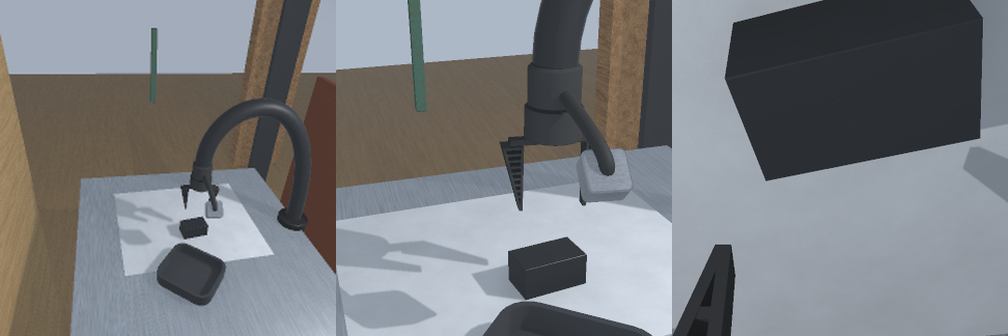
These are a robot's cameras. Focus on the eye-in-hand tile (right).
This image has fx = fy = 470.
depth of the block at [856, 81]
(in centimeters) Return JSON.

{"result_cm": 14.0}

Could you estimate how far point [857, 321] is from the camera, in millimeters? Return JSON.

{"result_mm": 305}

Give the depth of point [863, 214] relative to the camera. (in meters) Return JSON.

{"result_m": 0.236}

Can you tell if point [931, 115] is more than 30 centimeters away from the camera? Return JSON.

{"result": false}

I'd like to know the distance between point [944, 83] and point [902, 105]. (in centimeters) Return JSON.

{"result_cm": 1.4}

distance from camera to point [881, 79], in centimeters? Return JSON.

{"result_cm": 14.1}

